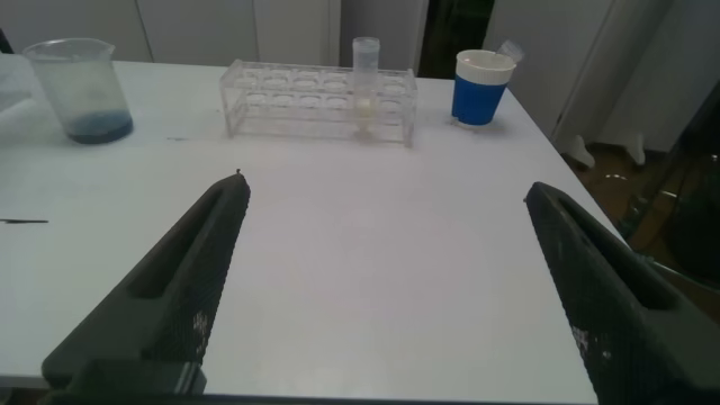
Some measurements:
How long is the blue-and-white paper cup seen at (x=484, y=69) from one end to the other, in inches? My estimate is 3.9 inches.
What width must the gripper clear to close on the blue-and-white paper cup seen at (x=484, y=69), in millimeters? About 63 millimeters, judging by the image.
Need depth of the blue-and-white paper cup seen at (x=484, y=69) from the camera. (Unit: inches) The blue-and-white paper cup seen at (x=484, y=69) sits about 18.0 inches away.
